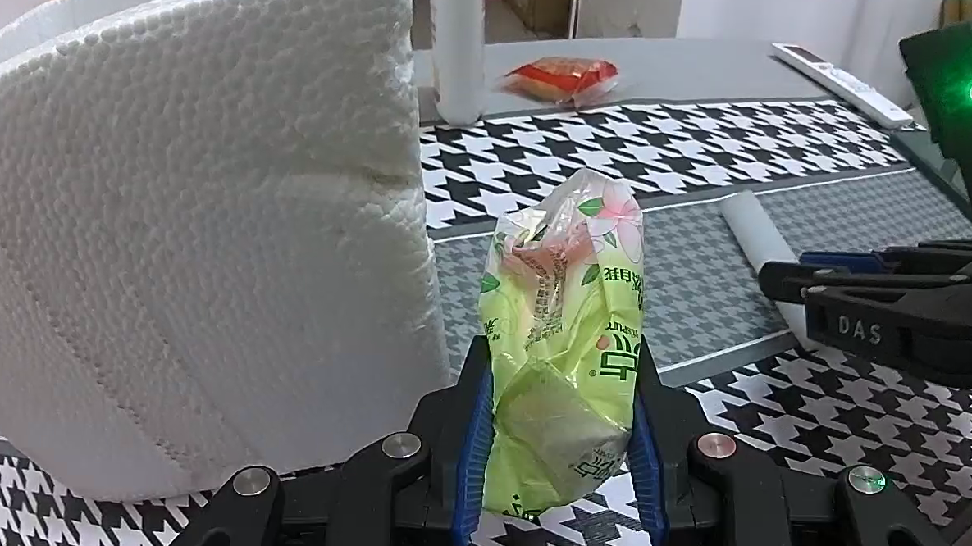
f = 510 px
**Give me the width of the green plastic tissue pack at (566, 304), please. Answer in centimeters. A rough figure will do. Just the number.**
3

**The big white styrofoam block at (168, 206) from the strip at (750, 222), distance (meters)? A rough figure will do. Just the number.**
0.27

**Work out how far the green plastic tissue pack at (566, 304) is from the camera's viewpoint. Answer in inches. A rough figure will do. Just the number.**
4

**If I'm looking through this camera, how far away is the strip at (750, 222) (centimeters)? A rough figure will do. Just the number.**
28

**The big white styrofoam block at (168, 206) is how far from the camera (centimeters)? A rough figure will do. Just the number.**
8

